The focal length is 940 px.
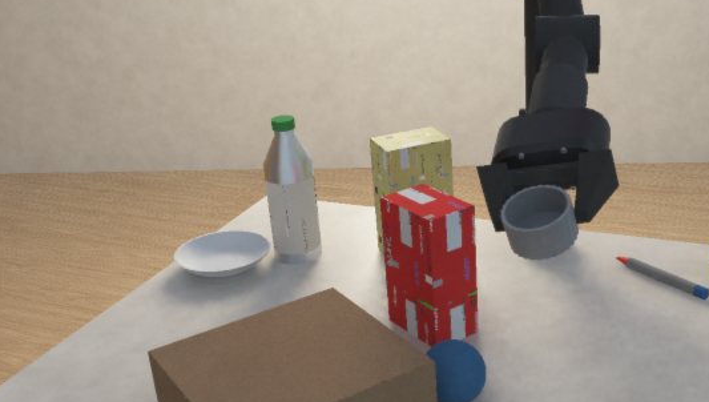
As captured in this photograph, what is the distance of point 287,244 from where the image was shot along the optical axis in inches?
49.35

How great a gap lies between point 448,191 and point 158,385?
1.551 feet

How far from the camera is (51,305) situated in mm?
2668

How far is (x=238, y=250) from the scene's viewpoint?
130.7 centimetres

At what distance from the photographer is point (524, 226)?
0.714 metres

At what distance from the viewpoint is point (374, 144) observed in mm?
1207

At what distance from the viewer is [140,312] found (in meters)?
1.174

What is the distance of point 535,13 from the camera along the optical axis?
3.493ft

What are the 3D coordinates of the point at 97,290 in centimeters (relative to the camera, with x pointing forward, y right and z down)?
(272.9, -73.6, 25.9)

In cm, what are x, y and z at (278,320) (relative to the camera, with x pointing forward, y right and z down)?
(96.0, -7.7, 12.2)

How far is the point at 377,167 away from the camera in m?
1.215
